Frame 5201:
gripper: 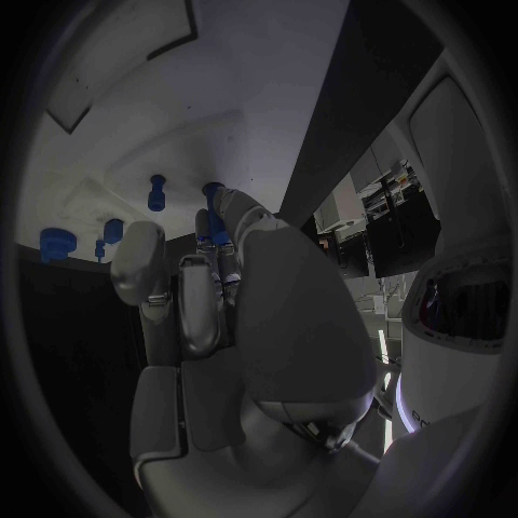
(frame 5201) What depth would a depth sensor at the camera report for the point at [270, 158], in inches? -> 4.5 inches from the camera.
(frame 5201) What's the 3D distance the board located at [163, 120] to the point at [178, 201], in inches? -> Straight line: 2.9 inches.
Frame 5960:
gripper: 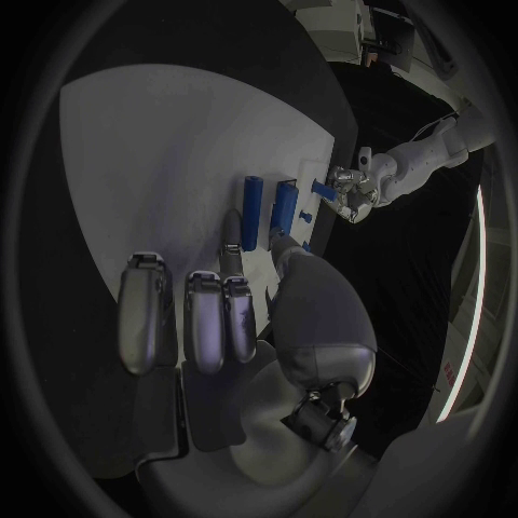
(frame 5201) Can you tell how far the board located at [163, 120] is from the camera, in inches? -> Its depth is about 2.3 inches.
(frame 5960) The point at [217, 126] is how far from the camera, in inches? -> Somewhere near 3.3 inches.
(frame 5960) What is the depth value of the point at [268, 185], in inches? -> 5.8 inches, roughly.
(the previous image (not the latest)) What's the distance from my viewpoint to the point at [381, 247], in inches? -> Close to 28.9 inches.
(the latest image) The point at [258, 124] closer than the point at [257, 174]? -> Yes
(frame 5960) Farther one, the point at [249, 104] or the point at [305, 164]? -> The point at [305, 164] is the more distant one.
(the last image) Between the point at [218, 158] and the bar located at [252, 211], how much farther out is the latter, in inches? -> It's 1.0 inches deeper.
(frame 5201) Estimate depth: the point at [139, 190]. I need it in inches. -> Maybe 3.6 inches.
